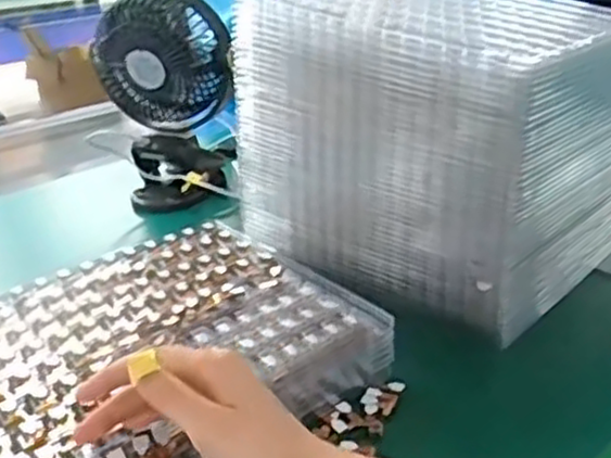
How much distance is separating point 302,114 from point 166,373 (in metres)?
0.32

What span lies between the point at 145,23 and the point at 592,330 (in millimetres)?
568

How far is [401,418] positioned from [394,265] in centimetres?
14.7

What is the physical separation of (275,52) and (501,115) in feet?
0.71

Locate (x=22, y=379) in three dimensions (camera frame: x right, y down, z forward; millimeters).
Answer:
(-171, 91, 496)

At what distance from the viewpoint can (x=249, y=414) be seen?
1.267 feet

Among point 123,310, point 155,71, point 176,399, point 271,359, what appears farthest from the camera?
point 155,71

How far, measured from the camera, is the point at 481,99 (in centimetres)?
52.7

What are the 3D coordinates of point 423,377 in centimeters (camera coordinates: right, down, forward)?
(8.5, 10.6, 55.5)

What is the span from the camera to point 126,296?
1.910ft

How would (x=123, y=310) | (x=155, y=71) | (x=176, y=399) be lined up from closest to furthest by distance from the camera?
1. (x=176, y=399)
2. (x=123, y=310)
3. (x=155, y=71)

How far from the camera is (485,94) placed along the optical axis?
1.718ft

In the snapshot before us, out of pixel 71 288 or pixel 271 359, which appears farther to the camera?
pixel 71 288

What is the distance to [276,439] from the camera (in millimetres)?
383

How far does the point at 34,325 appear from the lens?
1.812ft

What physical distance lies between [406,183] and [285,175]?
13.2 cm

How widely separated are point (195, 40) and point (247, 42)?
0.22 meters

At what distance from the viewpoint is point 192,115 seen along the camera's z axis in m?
0.91

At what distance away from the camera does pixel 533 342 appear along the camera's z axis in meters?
0.70

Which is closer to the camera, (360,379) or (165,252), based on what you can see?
(360,379)

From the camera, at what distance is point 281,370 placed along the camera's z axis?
1.660 ft

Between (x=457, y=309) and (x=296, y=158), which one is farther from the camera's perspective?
(x=296, y=158)

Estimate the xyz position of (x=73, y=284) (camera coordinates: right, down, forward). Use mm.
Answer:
(-173, 42, 604)
